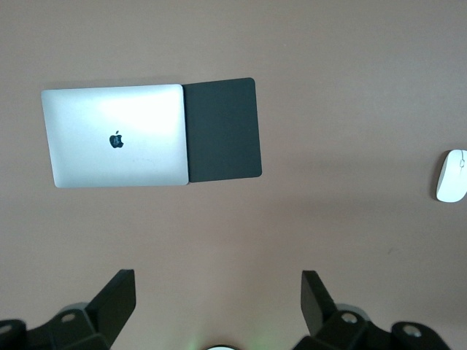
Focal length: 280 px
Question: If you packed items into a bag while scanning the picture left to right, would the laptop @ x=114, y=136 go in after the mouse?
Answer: No.

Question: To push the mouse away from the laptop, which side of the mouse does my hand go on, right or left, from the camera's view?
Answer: Left.

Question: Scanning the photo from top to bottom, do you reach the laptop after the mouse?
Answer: No.

